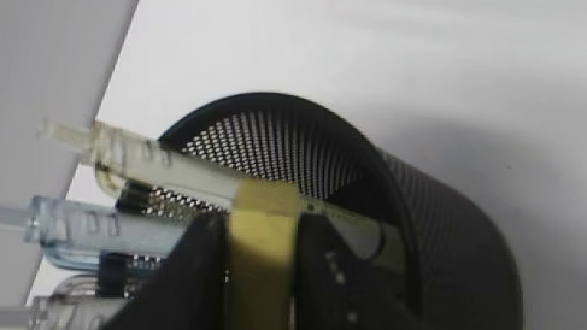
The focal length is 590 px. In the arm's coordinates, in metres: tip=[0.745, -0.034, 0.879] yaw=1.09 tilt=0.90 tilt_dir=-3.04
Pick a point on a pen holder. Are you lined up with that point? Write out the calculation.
Pen holder: at (276, 137)
Going straight down, the gripper lands at: (429, 290)
Error right in the picture ≈ -0.007 m
Error up in the picture ≈ 0.033 m
Picture right, in the arm's axes = (cos(yaw), sin(yaw)) = (cos(1.09), sin(1.09)) = (0.462, 0.887)
Picture up, in the arm's axes = (-sin(yaw), cos(yaw)) = (-0.887, 0.462)
Move = error right · picture right + error up · picture up = -0.007 · (0.462, 0.887) + 0.033 · (-0.887, 0.462) = (-0.033, 0.009) m
New position = tip + move = (0.745, -0.034) + (-0.033, 0.009) = (0.712, -0.025) m
Length of the move = √((-0.033)² + 0.009²) = 0.034 m
Lined up (within 0.02 m)? 0.034 ≥ 0.02, so no
